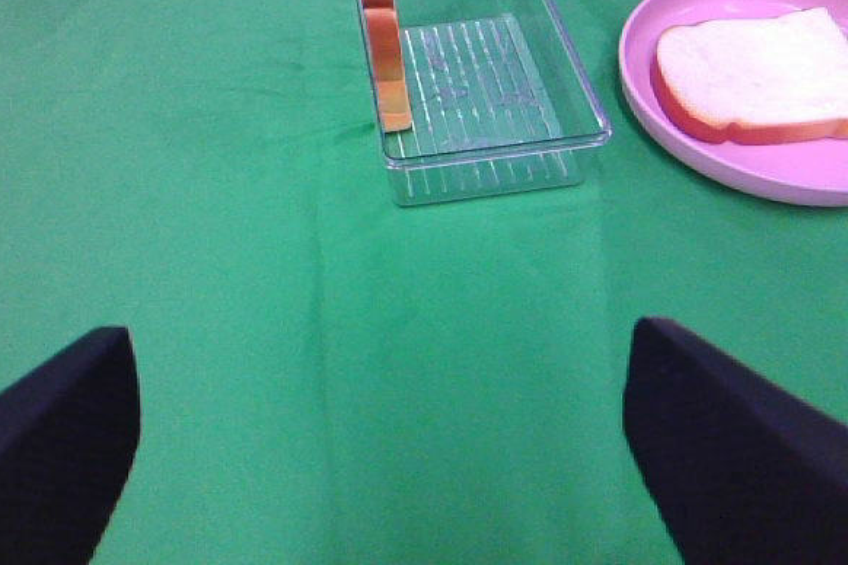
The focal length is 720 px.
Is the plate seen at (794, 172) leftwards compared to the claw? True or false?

false

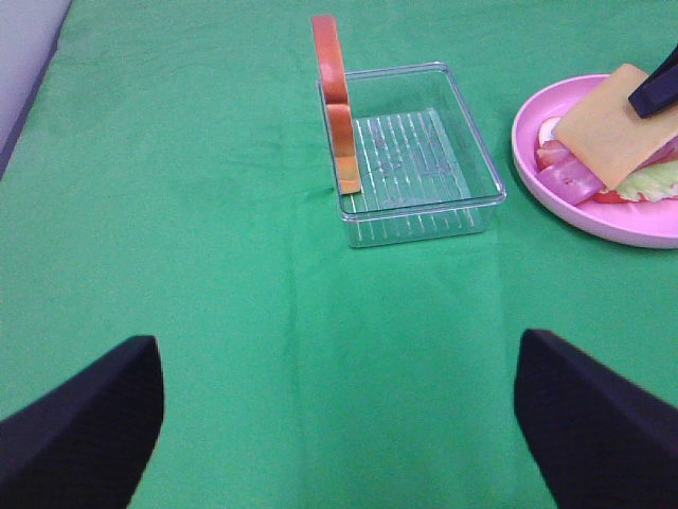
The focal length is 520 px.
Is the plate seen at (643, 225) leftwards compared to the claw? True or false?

false

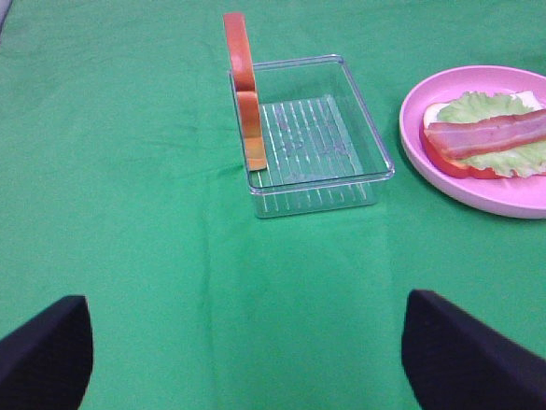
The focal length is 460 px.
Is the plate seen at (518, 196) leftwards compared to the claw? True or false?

false

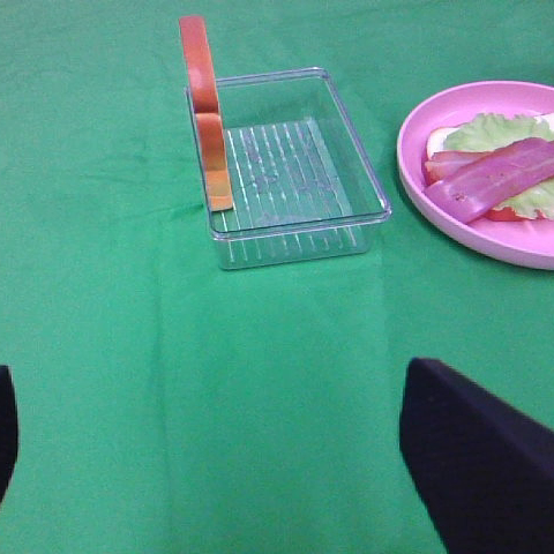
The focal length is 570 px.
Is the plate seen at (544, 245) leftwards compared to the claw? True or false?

false

